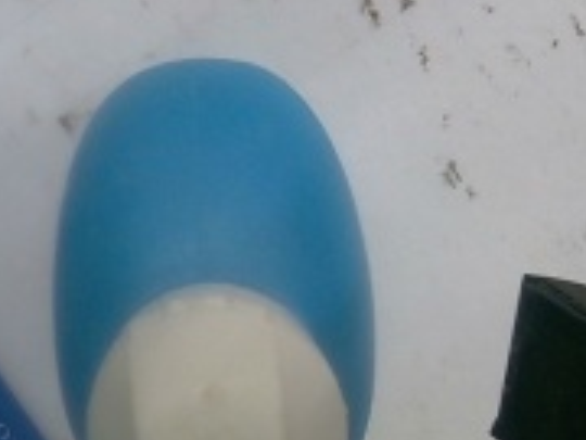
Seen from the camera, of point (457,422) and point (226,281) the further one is point (457,422).
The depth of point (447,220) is 0.283m.
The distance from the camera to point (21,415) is 0.264m.
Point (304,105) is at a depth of 0.262m.
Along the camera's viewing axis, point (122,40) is 0.259m out.
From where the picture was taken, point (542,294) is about 0.097m away.
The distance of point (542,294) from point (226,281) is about 0.040m.
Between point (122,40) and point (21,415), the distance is 0.151m.
